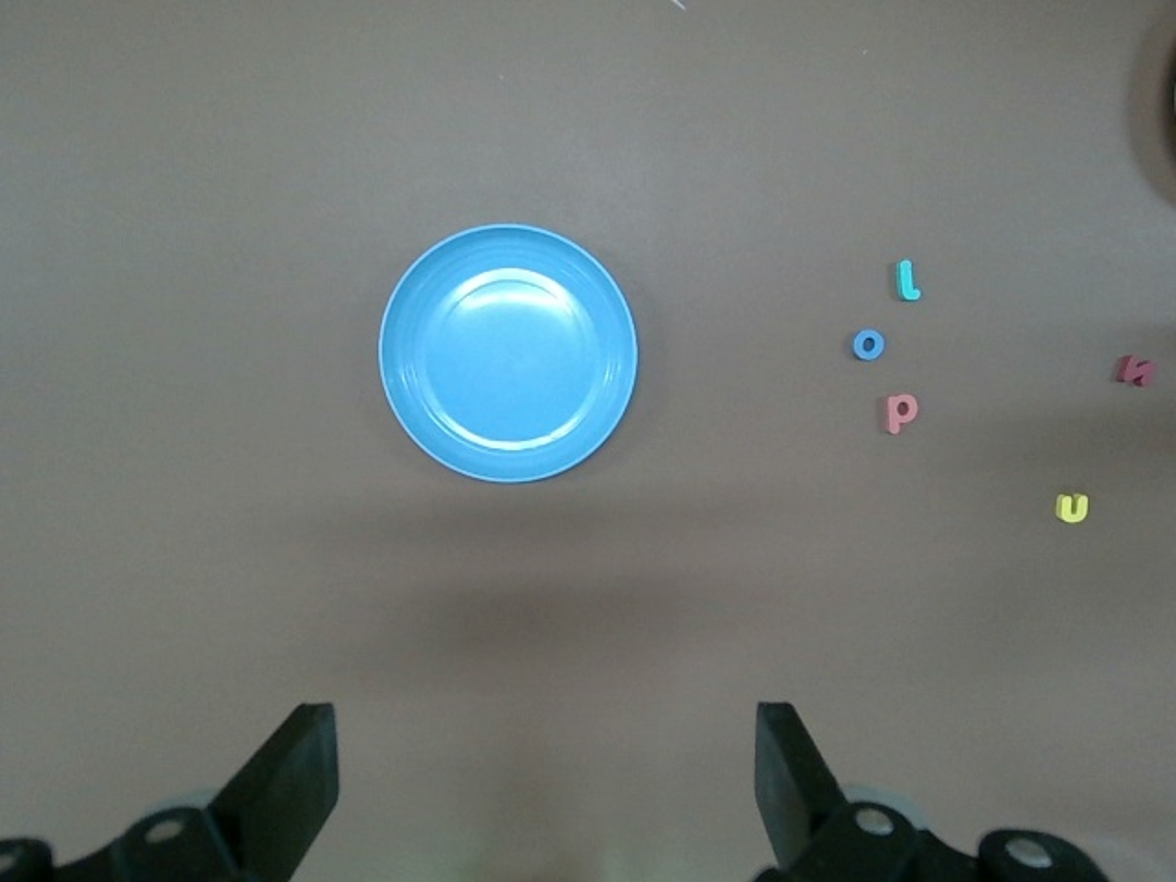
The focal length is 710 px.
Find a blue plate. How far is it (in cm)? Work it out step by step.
Pixel: (508, 339)
Endpoints: (379, 352), (636, 352)
Span in pixels = 636 − 379 = 257 px
True span ≈ 19.8 cm
Distance = focal length × true span / span in pixels = 710 × 19.8 / 257 = 54.7 cm
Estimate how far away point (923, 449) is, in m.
0.600
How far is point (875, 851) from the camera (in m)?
0.097
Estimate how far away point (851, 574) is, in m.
0.613
